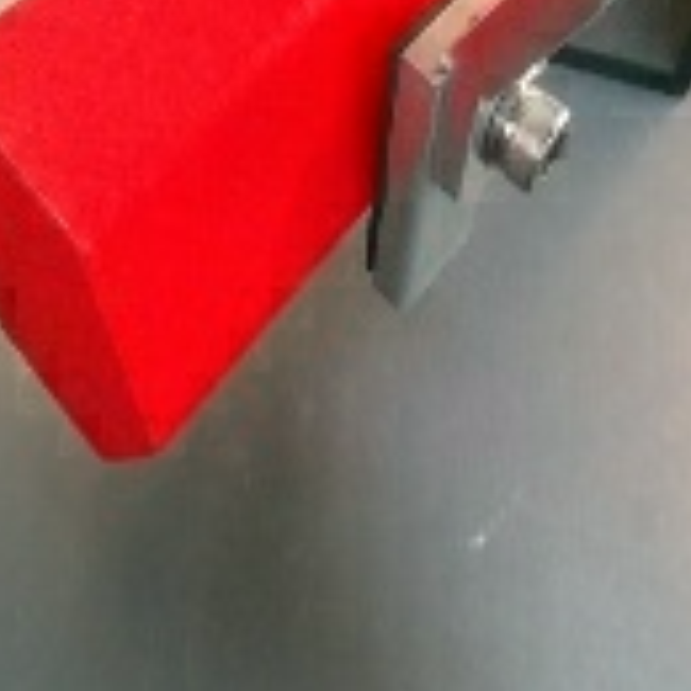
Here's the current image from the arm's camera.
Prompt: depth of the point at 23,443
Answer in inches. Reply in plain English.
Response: Relative to the camera, the point at 23,443 sits at a depth of 7 inches.

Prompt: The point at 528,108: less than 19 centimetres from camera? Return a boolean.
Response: true

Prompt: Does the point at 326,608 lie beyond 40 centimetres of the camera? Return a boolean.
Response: false

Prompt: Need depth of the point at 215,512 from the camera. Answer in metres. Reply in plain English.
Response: The depth of the point at 215,512 is 0.18 metres.

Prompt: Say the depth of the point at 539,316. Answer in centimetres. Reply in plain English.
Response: The estimated depth of the point at 539,316 from the camera is 21 centimetres.

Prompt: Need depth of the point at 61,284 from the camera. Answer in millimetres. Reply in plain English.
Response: The point at 61,284 sits 106 millimetres from the camera.

